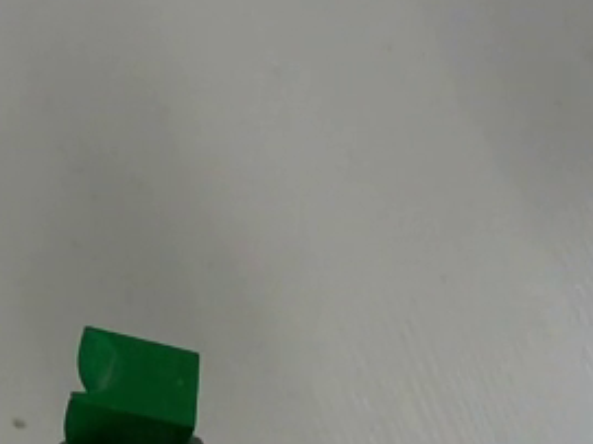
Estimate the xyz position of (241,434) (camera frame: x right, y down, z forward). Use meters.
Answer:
(-0.021, 0.081, 0.324)

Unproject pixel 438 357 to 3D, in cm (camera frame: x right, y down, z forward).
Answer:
(5.0, 4.9, 31.4)

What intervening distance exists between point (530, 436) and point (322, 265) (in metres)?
0.09

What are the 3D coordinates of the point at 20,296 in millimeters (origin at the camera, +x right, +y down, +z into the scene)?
(-113, 30, 343)

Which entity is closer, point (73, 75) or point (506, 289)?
point (506, 289)

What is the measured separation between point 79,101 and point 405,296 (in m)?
0.15

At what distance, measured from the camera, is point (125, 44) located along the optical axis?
1.120 ft

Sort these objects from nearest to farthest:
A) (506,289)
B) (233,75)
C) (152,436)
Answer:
(152,436) < (506,289) < (233,75)

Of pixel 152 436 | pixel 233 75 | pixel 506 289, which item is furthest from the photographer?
pixel 233 75

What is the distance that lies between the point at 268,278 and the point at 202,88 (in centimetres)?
7.6

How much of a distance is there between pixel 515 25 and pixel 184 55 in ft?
0.38

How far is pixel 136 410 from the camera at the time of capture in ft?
0.40

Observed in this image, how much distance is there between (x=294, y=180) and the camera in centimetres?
32.7

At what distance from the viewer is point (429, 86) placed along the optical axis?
321 millimetres

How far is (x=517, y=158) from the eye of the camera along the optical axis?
0.32 meters

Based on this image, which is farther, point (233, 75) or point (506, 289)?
point (233, 75)

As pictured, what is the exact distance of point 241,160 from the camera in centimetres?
33.1

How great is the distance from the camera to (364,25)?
12.85 inches

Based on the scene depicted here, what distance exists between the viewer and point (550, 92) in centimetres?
31.5

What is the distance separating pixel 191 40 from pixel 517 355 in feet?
0.54

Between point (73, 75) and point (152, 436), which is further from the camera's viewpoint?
point (73, 75)

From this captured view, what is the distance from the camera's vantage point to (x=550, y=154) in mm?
313
